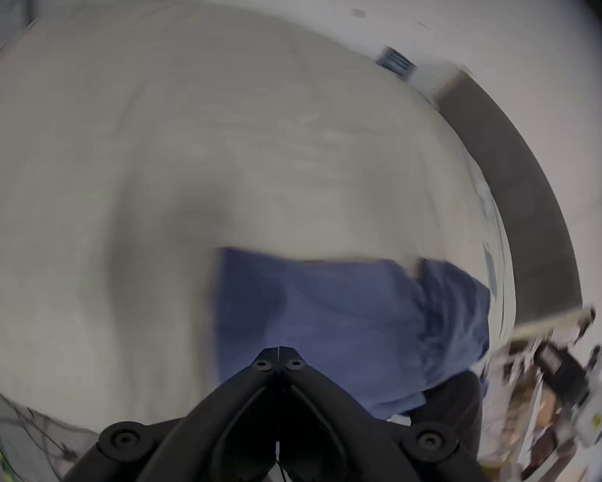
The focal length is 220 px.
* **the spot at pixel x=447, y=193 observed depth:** 0.44 m
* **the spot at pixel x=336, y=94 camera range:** 0.34 m
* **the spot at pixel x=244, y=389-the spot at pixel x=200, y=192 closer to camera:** the spot at pixel x=244, y=389
